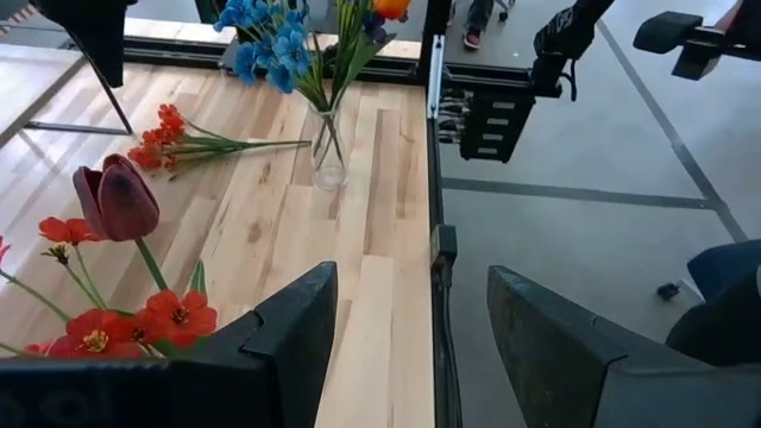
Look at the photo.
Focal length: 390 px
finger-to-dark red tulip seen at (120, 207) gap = 7.1in.
